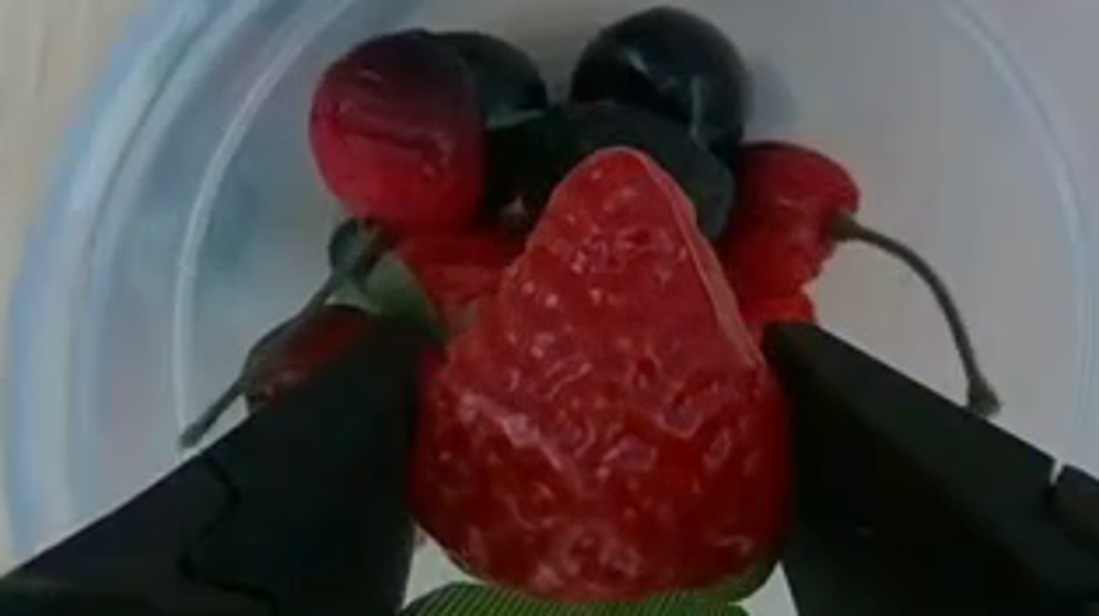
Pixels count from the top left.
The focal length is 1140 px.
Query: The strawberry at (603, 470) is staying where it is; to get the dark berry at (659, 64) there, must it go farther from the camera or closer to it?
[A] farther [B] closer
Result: [B] closer
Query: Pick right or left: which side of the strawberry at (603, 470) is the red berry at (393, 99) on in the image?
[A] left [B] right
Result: [A] left
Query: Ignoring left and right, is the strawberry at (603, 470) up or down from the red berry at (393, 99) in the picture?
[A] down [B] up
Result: [A] down
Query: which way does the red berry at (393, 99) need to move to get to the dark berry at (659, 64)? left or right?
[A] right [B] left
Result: [A] right
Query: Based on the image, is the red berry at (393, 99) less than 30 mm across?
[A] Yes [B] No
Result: [A] Yes
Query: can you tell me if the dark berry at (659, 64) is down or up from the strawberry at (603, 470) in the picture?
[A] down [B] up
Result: [B] up
